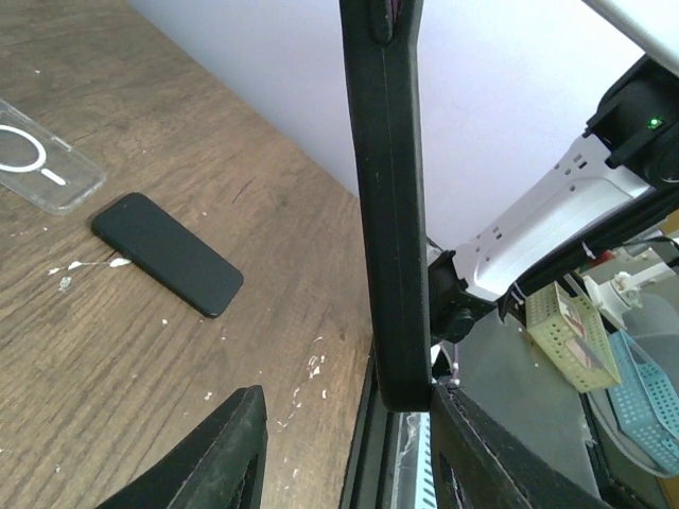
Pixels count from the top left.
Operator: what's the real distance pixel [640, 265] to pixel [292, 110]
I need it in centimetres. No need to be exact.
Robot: 123 centimetres
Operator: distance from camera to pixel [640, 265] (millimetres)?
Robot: Looks like 1323 millimetres.
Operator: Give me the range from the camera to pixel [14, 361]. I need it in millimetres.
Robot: The depth is 288 millimetres.
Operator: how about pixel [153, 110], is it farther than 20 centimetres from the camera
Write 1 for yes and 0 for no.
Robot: 1
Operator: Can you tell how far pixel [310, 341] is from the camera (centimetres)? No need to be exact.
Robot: Close to 48 centimetres.
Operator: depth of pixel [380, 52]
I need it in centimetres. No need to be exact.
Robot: Approximately 7 centimetres.
